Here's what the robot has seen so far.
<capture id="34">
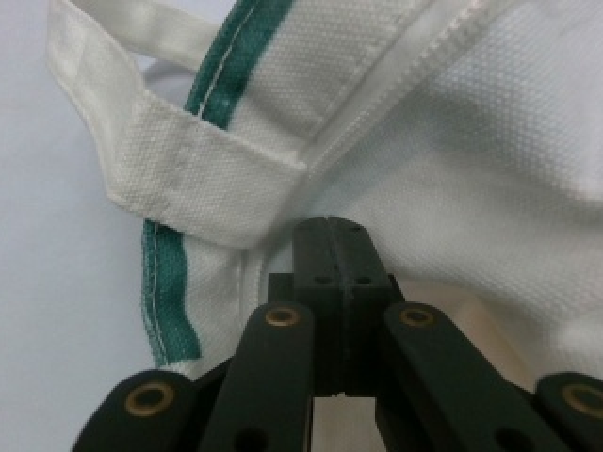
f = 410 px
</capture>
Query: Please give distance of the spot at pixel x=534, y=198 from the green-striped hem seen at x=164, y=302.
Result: around 8.7 centimetres
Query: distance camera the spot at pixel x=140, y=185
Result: around 9.0 centimetres
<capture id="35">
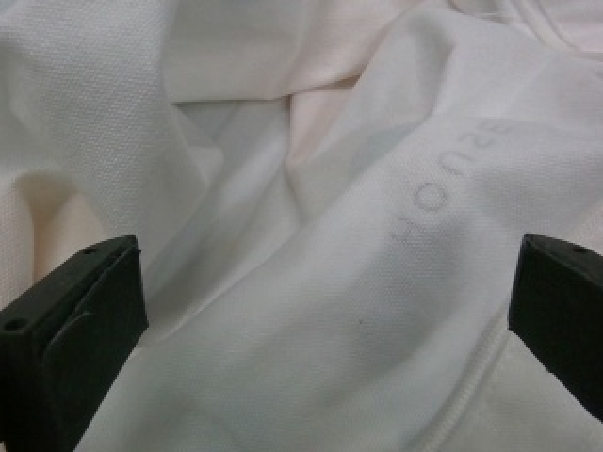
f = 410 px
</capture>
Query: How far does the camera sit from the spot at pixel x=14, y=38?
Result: around 8.9 centimetres
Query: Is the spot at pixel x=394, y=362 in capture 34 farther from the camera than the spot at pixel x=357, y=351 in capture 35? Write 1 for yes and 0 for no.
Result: 0
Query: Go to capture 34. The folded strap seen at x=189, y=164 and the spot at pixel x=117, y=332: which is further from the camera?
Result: the spot at pixel x=117, y=332
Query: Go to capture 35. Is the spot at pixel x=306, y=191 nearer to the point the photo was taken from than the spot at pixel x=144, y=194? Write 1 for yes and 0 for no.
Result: 0
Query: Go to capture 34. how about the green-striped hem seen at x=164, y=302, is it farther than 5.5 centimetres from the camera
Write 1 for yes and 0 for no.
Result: 1
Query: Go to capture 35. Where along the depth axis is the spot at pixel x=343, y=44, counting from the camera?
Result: around 20.5 centimetres
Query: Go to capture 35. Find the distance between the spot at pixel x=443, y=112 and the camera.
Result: around 13.8 centimetres
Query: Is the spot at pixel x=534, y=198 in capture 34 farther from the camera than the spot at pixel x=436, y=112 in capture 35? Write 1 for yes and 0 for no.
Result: 0
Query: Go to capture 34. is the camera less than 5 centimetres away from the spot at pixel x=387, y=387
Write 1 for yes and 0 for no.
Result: 0
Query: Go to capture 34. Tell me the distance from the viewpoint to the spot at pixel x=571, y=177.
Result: around 8.3 centimetres
